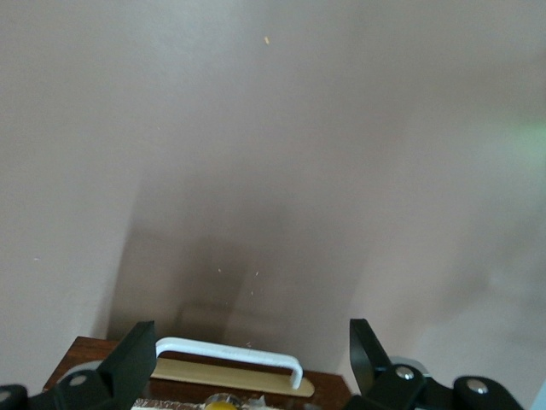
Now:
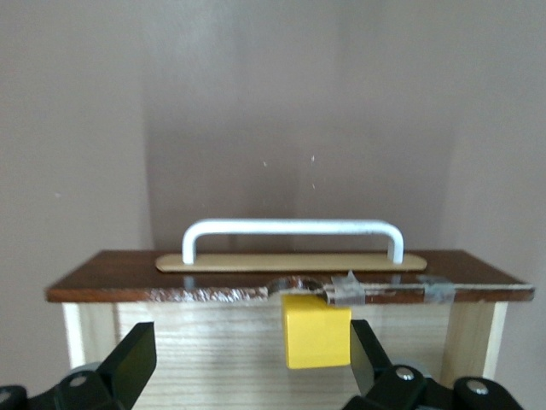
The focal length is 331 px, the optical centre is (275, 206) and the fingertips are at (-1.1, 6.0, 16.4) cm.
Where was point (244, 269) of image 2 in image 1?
[191, 380]
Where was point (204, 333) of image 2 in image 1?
out of view
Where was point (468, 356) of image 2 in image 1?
out of view
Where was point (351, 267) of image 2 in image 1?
[264, 389]
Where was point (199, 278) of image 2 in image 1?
[158, 385]
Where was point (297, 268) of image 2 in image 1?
[227, 385]
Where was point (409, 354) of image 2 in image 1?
out of view
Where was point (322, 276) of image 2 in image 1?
[243, 396]
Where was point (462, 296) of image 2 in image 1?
out of view
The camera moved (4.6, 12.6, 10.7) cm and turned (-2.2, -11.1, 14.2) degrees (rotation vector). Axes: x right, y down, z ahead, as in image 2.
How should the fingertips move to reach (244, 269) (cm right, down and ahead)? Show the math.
Same point in image 1: (191, 380)
Lens distortion: small
Without the rotation = (191, 380) rotated by (2.2, 11.1, -14.2) degrees = (299, 368)
Disparity in y = 368 − 269 = 99 px
Pixels from centre = 368 − 206 = 162 px
Depth = (focal length × move down − pixels from centre × move ahead) / disparity = (331 × 12.6 − 162 × 10.7) / 99 = (4170.6 − 1733.4) / 99 = 2437.2 / 99 = 24.6 cm
Right of the camera = (x − centre x) × depth / focal length = (244 − 275) × 24.6 / 331 = -2.3 cm
Down from the camera = (y − centre y) × depth / focal length = (269 − 206) × 24.6 / 331 = 4.7 cm
From the fingertips = (right, down, depth) − fingertips = (-2.3, 4.7, 24.6) − (-1.1, 6.0, 16.4) = (-1.2, -1.3, 8.2) cm
Between the fingers? no
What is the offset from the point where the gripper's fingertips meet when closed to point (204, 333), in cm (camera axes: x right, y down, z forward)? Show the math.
Same point in image 1: out of view, so can't triangulate
Depth by eye ≈ 28.9 cm
Right of the camera = (x − centre x) × depth / focal length = (204 − 275) × 28.9 / 331 = -6.2 cm
Down from the camera = (y − centre y) × depth / focal length = (333 − 206) × 28.9 / 331 = 11.1 cm
From the fingertips = (right, down, depth) − fingertips = (-6.2, 11.1, 28.9) − (-1.1, 6.0, 16.4) = (-5.1, 5.1, 12.5) cm
Between the fingers? no
